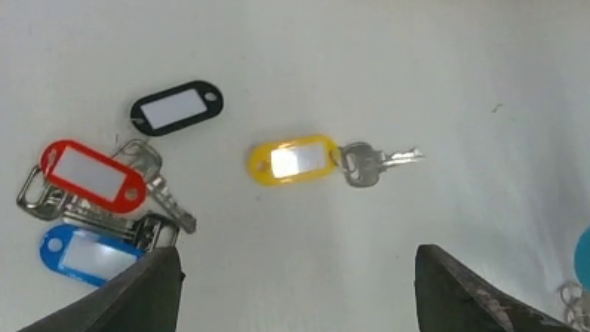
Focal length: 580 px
Input: If this photo were flipped left to right, would the yellow-tagged key at (x=306, y=157) appear to the left or right of the red-tagged key at (x=79, y=169)?
Output: left
Input: Pushing the red-tagged key at (x=79, y=169) rightward: does that bring it nearer the image centre?
Output: yes
